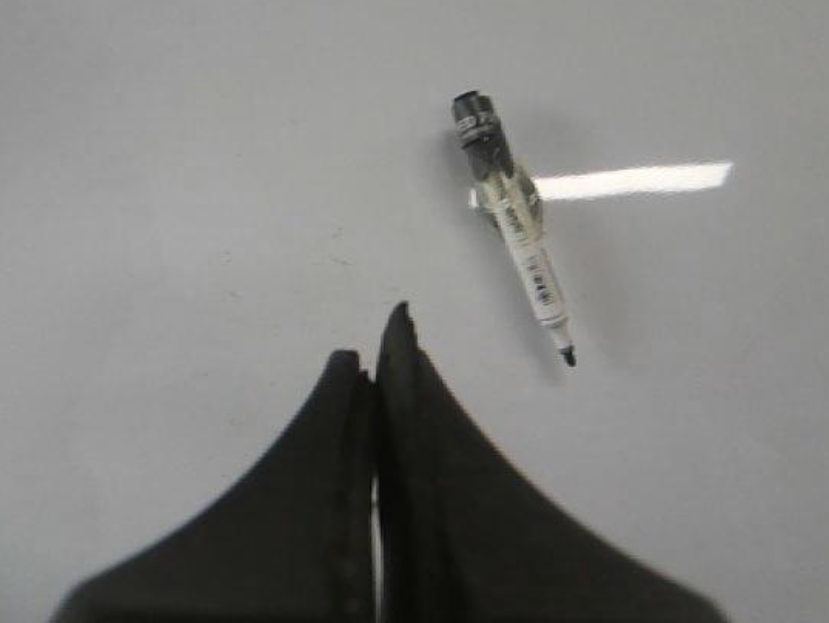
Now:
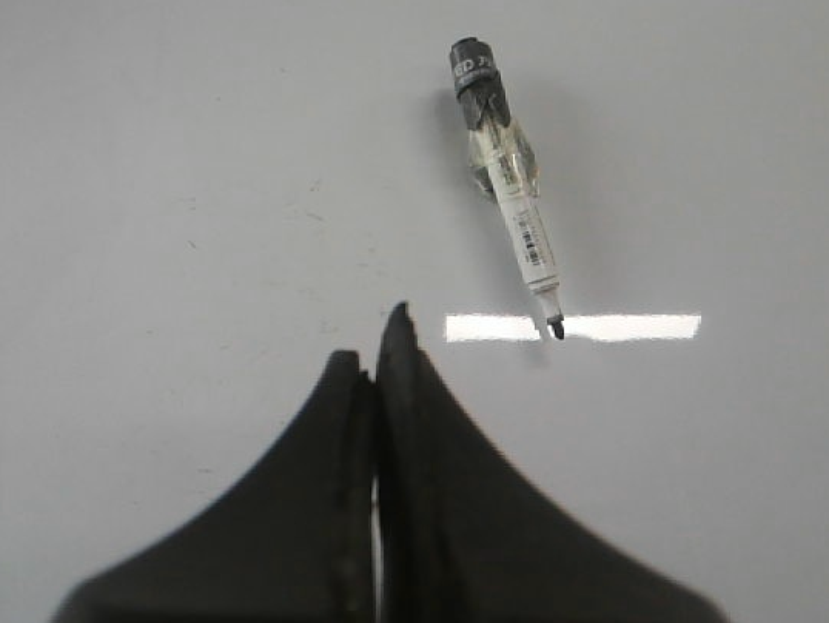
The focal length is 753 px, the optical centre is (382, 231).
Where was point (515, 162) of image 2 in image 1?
[521, 213]
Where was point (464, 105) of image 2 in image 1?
[469, 157]
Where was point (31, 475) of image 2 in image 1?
[119, 508]
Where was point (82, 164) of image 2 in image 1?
[121, 229]
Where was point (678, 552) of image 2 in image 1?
[681, 541]
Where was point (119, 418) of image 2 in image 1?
[187, 456]
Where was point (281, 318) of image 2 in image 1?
[317, 359]
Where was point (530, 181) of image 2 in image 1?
[538, 225]
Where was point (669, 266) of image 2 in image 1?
[670, 288]
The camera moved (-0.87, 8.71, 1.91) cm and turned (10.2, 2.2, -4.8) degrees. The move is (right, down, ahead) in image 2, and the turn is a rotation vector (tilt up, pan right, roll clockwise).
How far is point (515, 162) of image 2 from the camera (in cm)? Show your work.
Same point in image 1: (521, 213)
Lens distortion: small
With the camera's turn undone = (521, 213) rotated by (-10.2, -2.2, 4.8) degrees = (488, 358)
Disparity in y = 358 - 162 = 196 px
Pixels from centre = 358 - 231 = 127 px
Depth = (focal length * move down - pixels from centre * move ahead) / disparity = (753 * 8.71 - 127 * 1.91) / 196 = (6558.63 - 242.57) / 196 = 6316.06 / 196 = 32.2 cm
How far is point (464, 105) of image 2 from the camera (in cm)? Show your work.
Same point in image 1: (469, 157)
Lens distortion: small
With the camera's turn undone = (469, 157) rotated by (-10.2, -2.2, 4.8) degrees = (440, 298)
Disparity in y = 298 - 105 = 193 px
Pixels from centre = 298 - 231 = 67 px
Depth = (focal length * move down - pixels from centre * move ahead) / disparity = (753 * 8.71 - 67 * 1.91) / 193 = (6558.63 - 127.97) / 193 = 6430.66 / 193 = 33.3 cm
